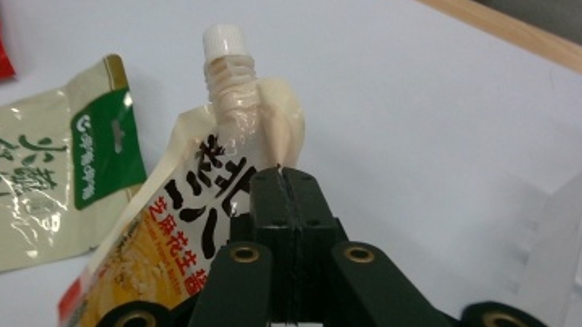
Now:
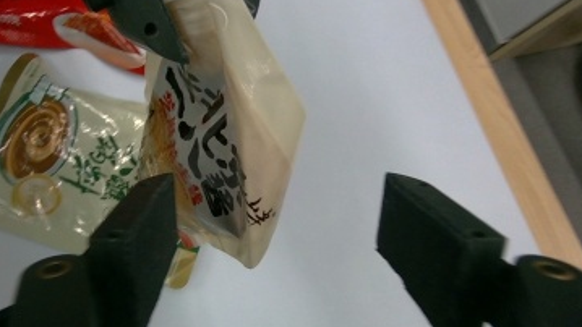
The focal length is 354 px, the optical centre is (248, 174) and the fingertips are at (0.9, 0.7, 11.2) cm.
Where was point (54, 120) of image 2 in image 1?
out of view
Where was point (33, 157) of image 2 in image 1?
out of view
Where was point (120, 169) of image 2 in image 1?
[21, 160]
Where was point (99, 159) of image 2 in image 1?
out of view
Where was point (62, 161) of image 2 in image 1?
out of view
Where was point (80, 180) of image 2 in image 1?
out of view
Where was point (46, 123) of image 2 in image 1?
out of view
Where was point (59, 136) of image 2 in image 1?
out of view
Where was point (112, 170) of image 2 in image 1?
[12, 165]
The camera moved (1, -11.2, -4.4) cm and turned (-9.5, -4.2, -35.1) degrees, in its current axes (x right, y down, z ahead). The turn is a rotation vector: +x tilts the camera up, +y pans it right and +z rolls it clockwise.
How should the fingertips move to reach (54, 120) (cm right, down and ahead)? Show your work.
In image 1: out of view, so can't triangulate
Estimated depth ~ 24.5 cm
Right of the camera ~ -13.6 cm
Down from the camera ~ -3.8 cm
Offset = (right, down, depth) - fingertips = (-13.6, -3.8, 24.5) - (0.9, 0.7, 11.2) = (-14.5, -4.5, 13.3) cm
Would the fingertips close on that exact spot? no
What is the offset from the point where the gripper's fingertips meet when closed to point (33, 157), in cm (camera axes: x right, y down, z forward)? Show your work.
In image 1: out of view, so can't triangulate
Estimated depth ~ 23.8 cm
Right of the camera ~ -14.7 cm
Down from the camera ~ -1.1 cm
Offset = (right, down, depth) - fingertips = (-14.7, -1.1, 23.8) - (0.9, 0.7, 11.2) = (-15.6, -1.8, 12.6) cm
Would the fingertips close on that exact spot? no
